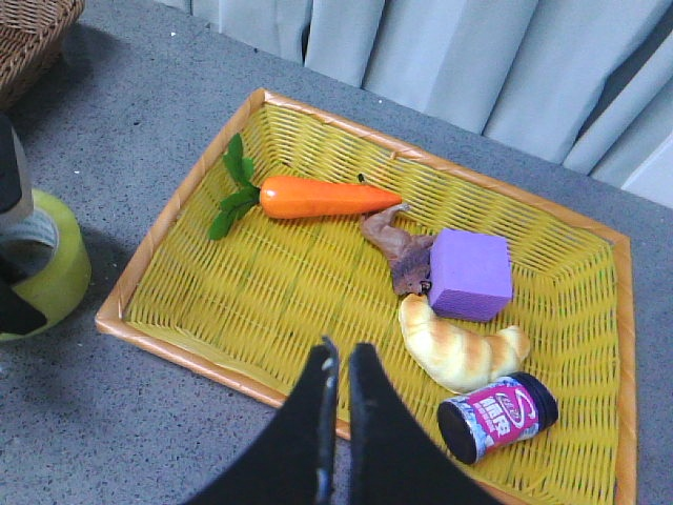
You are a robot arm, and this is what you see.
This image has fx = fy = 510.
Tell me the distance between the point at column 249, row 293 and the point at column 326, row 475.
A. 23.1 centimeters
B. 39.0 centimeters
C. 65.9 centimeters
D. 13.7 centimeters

B

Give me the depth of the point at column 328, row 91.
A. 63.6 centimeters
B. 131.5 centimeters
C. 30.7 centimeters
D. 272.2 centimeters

A

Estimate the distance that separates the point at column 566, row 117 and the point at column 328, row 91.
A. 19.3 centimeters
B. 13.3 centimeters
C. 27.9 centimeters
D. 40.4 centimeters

C

